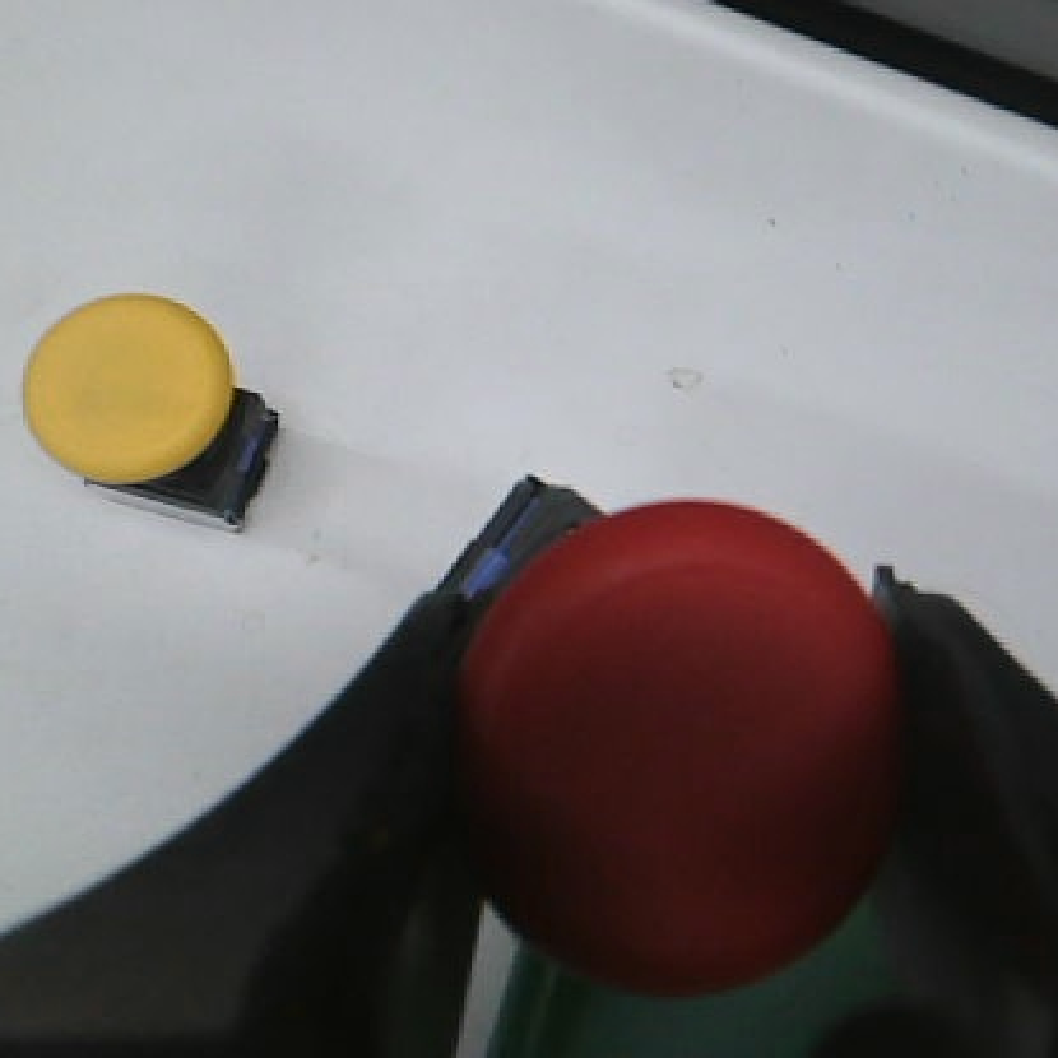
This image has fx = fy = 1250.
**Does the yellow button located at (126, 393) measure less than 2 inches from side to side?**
Yes

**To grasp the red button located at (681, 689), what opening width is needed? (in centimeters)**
About 4 centimeters

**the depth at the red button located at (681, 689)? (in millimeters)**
About 102 millimeters

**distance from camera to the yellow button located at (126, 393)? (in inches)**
About 9 inches

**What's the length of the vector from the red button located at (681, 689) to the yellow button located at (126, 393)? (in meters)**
About 0.18 meters

